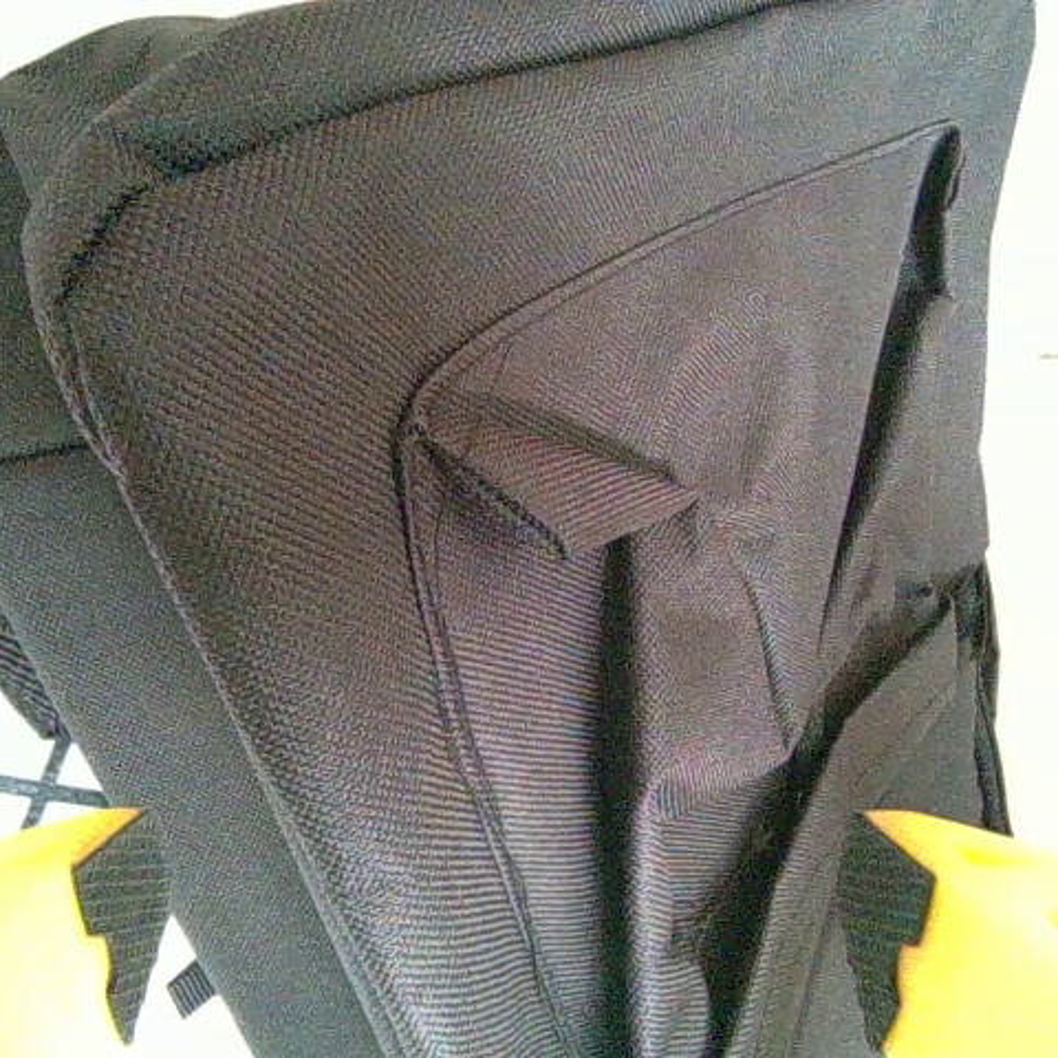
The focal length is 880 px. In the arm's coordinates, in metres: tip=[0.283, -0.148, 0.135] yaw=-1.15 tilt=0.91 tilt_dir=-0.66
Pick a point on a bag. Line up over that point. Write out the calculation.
Bag: pixel (446, 406)
Where the gripper would land: (365, 798)
Gap right in the image ≈ 0.013 m
Gap up in the image ≈ 0.049 m
Image right, in the arm's axes = (cos(yaw), sin(yaw)) = (cos(-1.15), sin(-1.15)) = (0.408, -0.913)
Image up, in the arm's axes = (-sin(yaw), cos(yaw)) = (0.913, 0.408)
Move = gap right × image right + gap up × image up = 0.013 × (0.408, -0.913) + 0.049 × (0.913, 0.408) = (0.050, 0.008) m
Target = tip + move = (0.283, -0.148) + (0.050, 0.008) = (0.333, -0.140) m
Length of the move = √(0.050² + 0.008²) = 0.051 m
Lined up before moving (within 0.02 m)? 0.051 ≥ 0.02, so no
